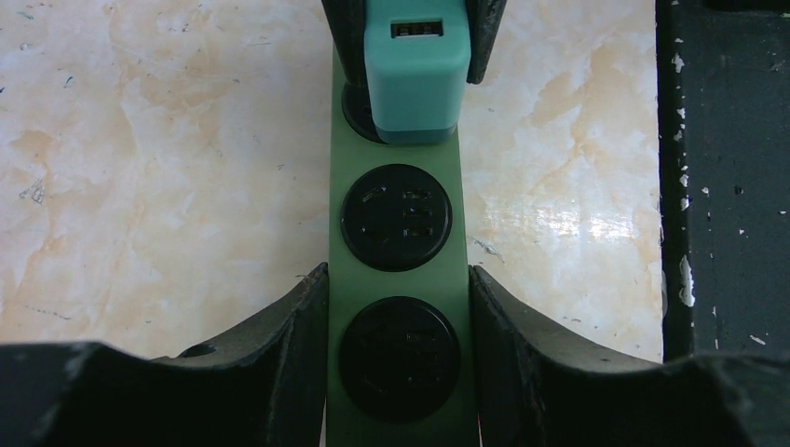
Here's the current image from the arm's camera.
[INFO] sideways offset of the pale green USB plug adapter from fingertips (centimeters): 0.4 right
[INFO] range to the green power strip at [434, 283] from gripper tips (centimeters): 2.5
